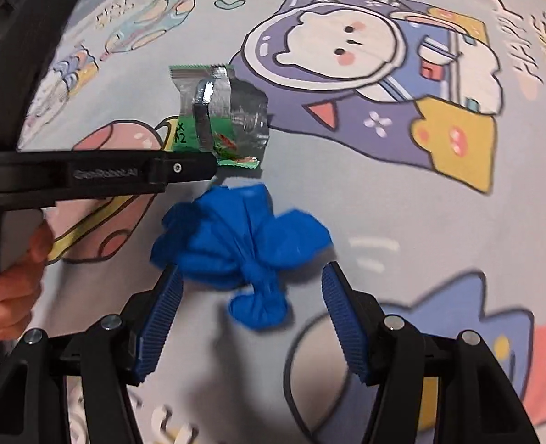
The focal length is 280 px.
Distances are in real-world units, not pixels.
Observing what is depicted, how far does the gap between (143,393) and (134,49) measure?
0.403 meters

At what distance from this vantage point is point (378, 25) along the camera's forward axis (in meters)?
0.222

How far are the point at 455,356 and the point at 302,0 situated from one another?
1.203 feet

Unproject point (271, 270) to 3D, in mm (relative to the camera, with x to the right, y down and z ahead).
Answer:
(0, 24, 139)

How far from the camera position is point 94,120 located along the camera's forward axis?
0.843 feet

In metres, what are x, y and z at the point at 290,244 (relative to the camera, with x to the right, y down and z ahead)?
(0.009, 0.011, 0.140)

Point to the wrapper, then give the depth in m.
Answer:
(221, 111), 0.162 m

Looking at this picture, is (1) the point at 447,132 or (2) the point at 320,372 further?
(1) the point at 447,132

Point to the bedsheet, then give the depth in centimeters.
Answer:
(391, 217), 15.9 centimeters

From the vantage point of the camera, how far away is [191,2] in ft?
1.073

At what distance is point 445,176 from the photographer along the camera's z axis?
159mm

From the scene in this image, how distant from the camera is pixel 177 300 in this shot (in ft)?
0.372

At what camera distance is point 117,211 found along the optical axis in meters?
0.199

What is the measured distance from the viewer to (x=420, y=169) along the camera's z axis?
164mm

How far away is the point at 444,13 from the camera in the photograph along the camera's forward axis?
212 millimetres

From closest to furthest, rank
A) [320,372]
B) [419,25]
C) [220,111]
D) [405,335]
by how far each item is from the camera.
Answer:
[405,335] → [320,372] → [220,111] → [419,25]

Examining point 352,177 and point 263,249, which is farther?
point 352,177

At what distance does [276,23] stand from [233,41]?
53 millimetres

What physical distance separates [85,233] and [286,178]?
0.170m
